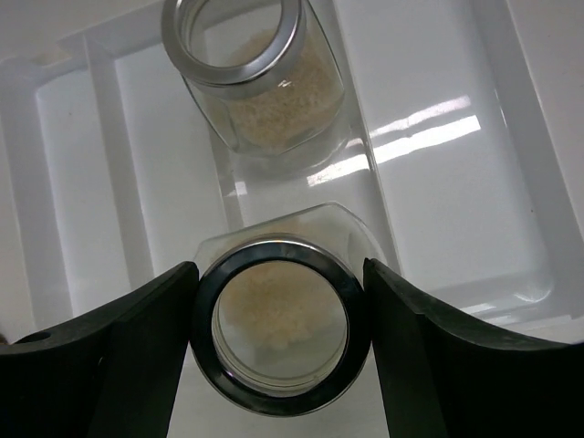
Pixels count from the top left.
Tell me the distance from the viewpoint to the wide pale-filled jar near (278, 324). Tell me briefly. The depth is 138 mm.
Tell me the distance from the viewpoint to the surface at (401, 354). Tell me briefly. The depth is 99 mm.
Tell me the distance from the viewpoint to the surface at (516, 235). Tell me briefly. The depth is 239 mm.
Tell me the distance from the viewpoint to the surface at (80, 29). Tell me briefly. The depth is 307 mm.
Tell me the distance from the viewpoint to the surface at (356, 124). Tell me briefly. The depth is 259 mm.
